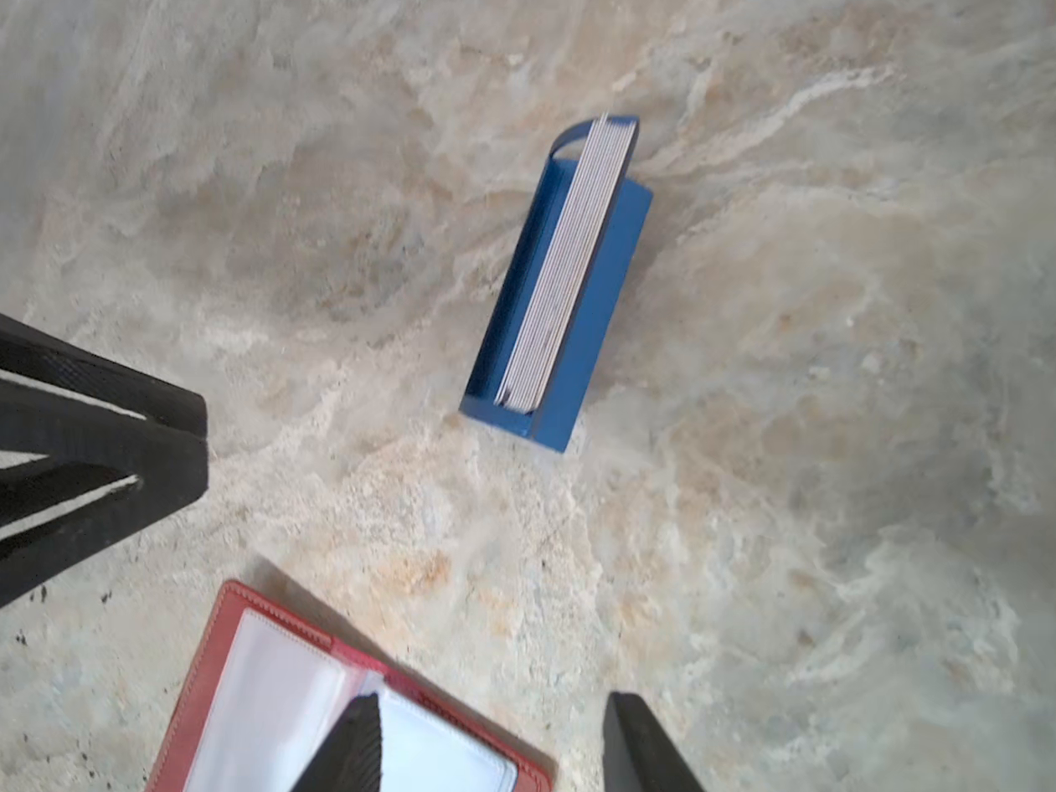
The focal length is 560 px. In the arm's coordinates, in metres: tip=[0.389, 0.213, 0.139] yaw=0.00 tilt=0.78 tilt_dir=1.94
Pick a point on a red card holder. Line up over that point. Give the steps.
Red card holder: pixel (169, 774)
Going straight down, the gripper lands at: (598, 637)
Offset right in the picture: about -0.203 m
Offset up in the picture: about -0.063 m
Picture right, in the arm's axes = (cos(yaw), sin(yaw)) = (cos(0.00), sin(0.00)) = (1.000, 0.000)
Picture up, in the arm's axes = (-sin(yaw), cos(yaw)) = (0.000, 1.000)
Move = offset right * picture right + offset up * picture up = -0.203 * (1.000, 0.000) + (-0.063) * (0.000, 1.000) = (-0.203, -0.063) m
Goal = tip + move = (0.389, 0.213) + (-0.203, -0.063) = (0.186, 0.150) m
Length of the move = sqrt((-0.203)^2 + (-0.063)^2) = 0.213 m
Lined up to begin with (within 0.02 m)? 0.213 >= 0.02, so no
